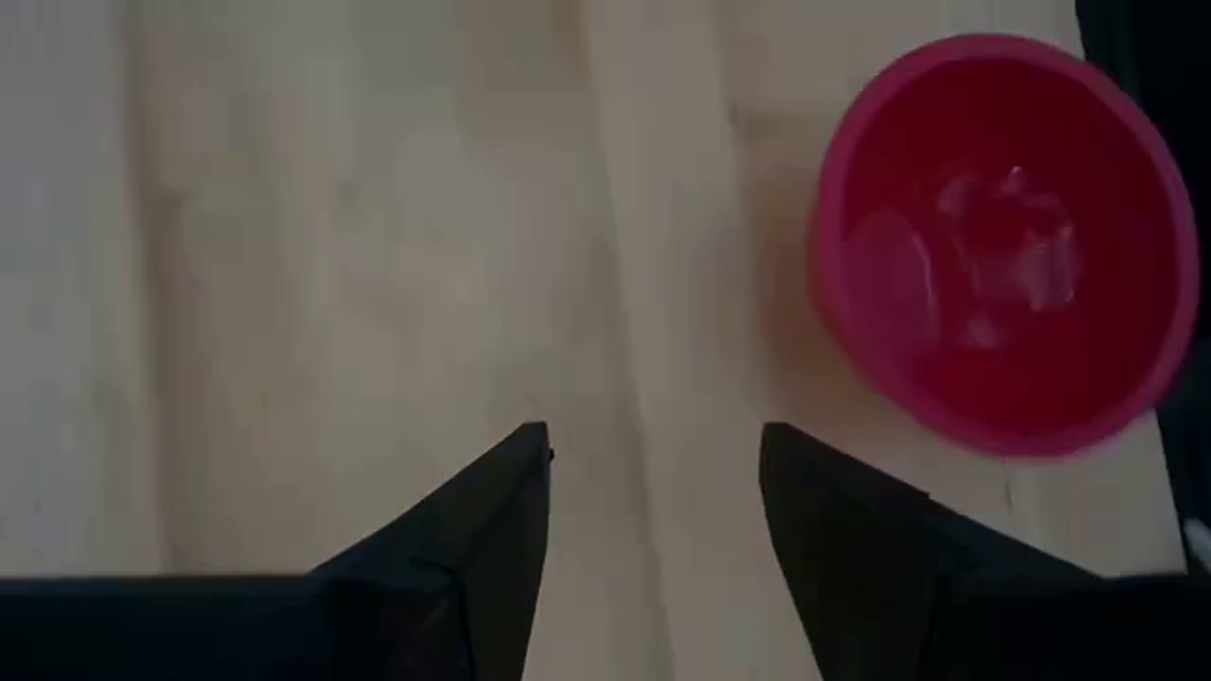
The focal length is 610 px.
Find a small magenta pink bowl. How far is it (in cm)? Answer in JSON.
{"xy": [1001, 243], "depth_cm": 20.8}
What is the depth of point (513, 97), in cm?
20.4
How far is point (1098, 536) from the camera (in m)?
0.230
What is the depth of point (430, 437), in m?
0.188
